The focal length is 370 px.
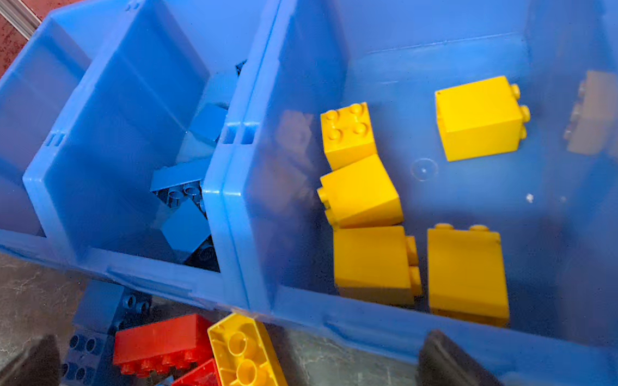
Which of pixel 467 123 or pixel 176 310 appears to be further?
pixel 176 310

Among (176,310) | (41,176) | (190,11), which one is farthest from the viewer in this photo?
(190,11)

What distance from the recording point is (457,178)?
0.852 ft

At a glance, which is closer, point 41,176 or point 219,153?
point 219,153

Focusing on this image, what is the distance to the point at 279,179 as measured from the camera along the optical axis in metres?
0.20

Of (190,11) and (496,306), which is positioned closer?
(496,306)

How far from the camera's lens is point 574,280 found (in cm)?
19.6

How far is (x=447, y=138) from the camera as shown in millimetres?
247

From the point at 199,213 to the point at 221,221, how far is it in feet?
0.32

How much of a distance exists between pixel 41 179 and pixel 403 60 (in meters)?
0.29

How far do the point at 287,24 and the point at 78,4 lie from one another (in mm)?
281

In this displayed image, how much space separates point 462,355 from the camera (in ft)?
0.31

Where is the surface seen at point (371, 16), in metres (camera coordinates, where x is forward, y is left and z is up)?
(0.290, -0.047, 0.129)

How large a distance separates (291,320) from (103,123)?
0.20 meters

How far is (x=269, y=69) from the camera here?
196 millimetres

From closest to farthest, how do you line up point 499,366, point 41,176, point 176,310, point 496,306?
point 499,366 < point 496,306 < point 41,176 < point 176,310

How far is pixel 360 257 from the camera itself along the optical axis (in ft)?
0.72

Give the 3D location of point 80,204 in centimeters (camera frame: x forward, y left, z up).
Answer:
(24.3, 16.7, -0.9)

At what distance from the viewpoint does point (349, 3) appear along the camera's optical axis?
282 millimetres

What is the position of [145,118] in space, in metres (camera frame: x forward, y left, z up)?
(0.300, 0.145, 0.061)

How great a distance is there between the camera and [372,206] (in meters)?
0.23

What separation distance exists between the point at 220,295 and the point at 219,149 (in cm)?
7.9

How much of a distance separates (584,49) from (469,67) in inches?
4.84
